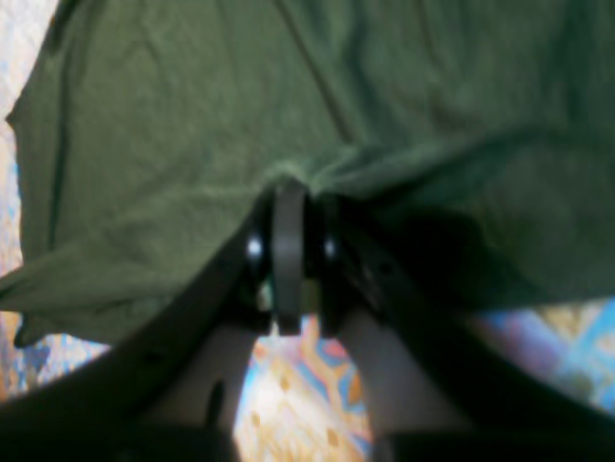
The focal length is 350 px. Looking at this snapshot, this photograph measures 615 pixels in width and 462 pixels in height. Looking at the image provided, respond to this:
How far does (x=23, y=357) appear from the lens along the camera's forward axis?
48.0cm

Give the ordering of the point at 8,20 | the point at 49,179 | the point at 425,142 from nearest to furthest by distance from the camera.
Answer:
1. the point at 425,142
2. the point at 49,179
3. the point at 8,20

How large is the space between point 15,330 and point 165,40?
50.1cm

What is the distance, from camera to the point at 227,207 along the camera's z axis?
0.627 feet

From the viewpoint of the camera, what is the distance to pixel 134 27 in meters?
0.28

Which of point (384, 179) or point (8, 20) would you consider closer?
point (384, 179)

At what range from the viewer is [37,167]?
43.7cm

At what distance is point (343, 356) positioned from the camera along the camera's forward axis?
0.15 metres

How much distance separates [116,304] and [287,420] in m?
0.16

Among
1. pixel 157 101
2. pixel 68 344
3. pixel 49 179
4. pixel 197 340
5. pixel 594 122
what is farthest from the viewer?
pixel 49 179

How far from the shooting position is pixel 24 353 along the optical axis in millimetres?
475

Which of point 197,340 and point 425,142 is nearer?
point 197,340

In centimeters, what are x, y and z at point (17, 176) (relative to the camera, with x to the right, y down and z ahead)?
(-42.4, -8.0, 50.3)

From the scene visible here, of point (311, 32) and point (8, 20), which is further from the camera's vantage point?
point (8, 20)

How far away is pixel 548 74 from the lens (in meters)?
0.11

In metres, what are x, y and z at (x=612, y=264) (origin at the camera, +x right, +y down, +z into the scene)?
(0.085, 0.009, 0.099)

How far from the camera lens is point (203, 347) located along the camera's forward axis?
6.2 centimetres

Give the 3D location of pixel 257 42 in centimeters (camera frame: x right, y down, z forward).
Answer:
(-2.7, -10.1, 18.9)

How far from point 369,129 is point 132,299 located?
0.19m

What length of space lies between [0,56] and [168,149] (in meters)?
0.61

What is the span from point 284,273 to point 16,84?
661 millimetres

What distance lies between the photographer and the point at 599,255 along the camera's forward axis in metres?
0.10

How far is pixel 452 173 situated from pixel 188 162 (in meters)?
0.17
